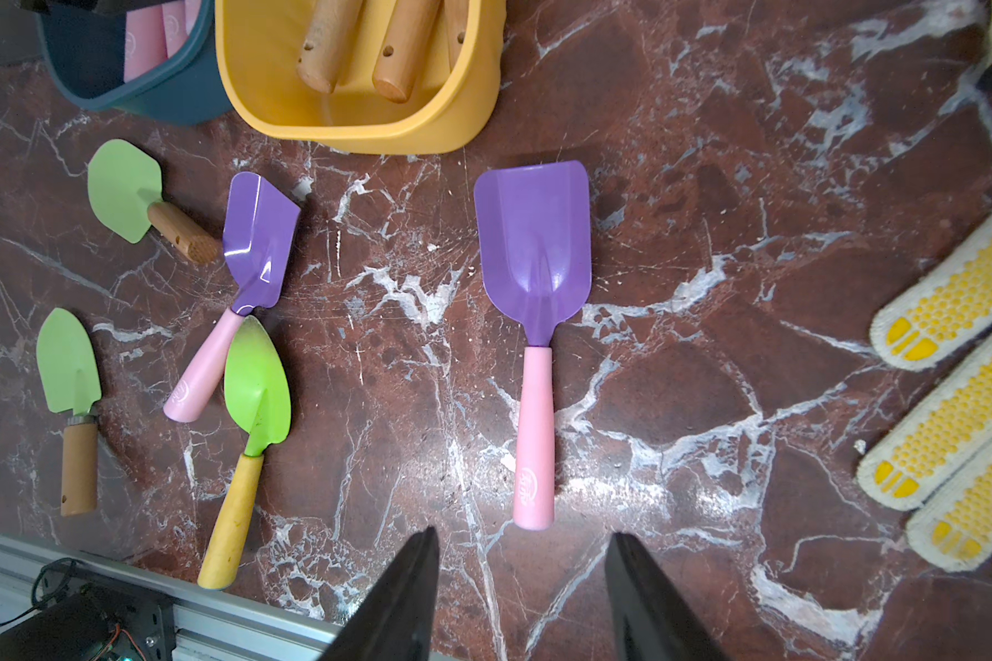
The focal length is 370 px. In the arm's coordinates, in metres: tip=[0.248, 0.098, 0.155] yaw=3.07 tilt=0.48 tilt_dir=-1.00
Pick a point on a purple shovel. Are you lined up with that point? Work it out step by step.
Purple shovel: at (261, 213)
Spot straight below the gripper: (593, 399)
Error right in the image ~ -0.249 m
Error up in the image ~ 0.118 m
Image right, in the arm's axes = (cos(yaw), sin(yaw)) = (cos(3.07), sin(3.07)) = (-0.997, 0.072)
Image up, in the arm's axes = (-sin(yaw), cos(yaw)) = (-0.072, -0.997)
Move = error right * image right + error up * image up = -0.249 * (-0.997, 0.072) + 0.118 * (-0.072, -0.997) = (0.240, -0.136) m
New position = tip + move = (0.248, 0.098) + (0.240, -0.136) = (0.488, -0.038) m
Distance to move = sqrt(0.240**2 + (-0.136)**2) = 0.276 m
Lined up (within 0.02 m)? 0.276 >= 0.02, so no
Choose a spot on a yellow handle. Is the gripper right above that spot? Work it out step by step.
Yellow handle: at (234, 516)
Spot straight below the gripper: (593, 399)
Error right in the image ~ -0.285 m
Error up in the image ~ -0.108 m
Image right, in the arm's axes = (cos(yaw), sin(yaw)) = (cos(3.07), sin(3.07)) = (-0.997, 0.072)
Image up, in the arm's axes = (-sin(yaw), cos(yaw)) = (-0.072, -0.997)
Move = error right * image right + error up * image up = -0.285 * (-0.997, 0.072) + (-0.108) * (-0.072, -0.997) = (0.292, 0.087) m
New position = tip + move = (0.248, 0.098) + (0.292, 0.087) = (0.540, 0.185) m
Distance to move = sqrt(0.292**2 + 0.087**2) = 0.305 m
Lined up (within 0.02 m)? 0.305 >= 0.02, so no
